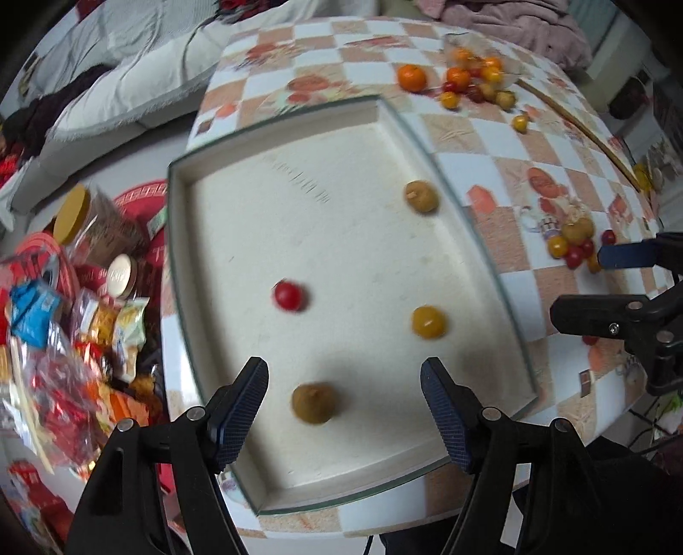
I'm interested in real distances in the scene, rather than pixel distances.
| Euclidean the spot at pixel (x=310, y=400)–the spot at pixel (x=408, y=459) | 8 cm |
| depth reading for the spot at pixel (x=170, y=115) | 74 cm |
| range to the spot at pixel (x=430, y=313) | 17 cm |
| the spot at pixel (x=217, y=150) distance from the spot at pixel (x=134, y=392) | 36 cm |
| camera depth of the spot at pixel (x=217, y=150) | 19 cm |
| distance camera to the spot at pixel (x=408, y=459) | 15 cm |
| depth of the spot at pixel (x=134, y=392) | 28 cm |
